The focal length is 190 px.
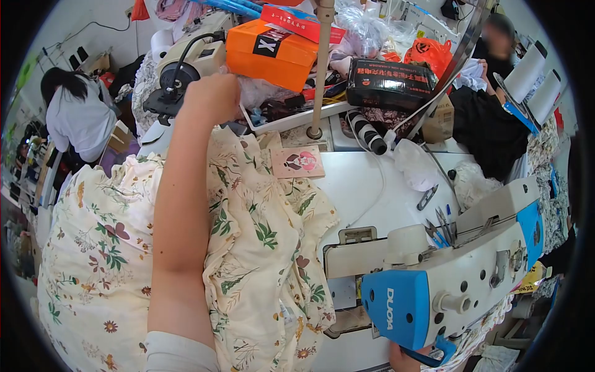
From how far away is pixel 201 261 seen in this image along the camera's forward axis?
10.07 inches

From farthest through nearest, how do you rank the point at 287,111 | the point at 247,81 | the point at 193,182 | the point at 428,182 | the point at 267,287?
the point at 287,111 → the point at 247,81 → the point at 428,182 → the point at 267,287 → the point at 193,182

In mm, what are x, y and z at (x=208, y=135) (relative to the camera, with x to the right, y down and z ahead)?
(-107, -57, 226)

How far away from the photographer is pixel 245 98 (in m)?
0.403

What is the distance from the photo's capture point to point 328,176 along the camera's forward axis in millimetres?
394

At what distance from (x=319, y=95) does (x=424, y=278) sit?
0.326 m

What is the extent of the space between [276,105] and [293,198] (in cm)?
22.3

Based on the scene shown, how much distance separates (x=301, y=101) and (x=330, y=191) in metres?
0.231

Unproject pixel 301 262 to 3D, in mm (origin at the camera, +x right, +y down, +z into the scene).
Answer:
(18, 146, 315)

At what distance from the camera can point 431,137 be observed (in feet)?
1.424

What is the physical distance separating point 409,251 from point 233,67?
0.539 m

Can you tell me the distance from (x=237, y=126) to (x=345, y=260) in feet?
1.139

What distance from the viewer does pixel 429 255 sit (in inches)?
7.13

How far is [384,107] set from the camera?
14.92 inches

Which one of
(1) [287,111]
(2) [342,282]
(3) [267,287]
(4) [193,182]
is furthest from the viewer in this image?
(1) [287,111]

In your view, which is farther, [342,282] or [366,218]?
[366,218]

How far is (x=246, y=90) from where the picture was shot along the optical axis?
0.395 m

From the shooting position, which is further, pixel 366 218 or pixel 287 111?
pixel 287 111

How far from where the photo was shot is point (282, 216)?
0.999 feet

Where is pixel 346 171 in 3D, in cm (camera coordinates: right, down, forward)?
(11.8, -1.9, 39.7)

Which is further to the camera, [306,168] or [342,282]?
[306,168]

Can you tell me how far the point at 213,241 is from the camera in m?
0.274

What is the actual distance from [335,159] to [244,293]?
1.037ft
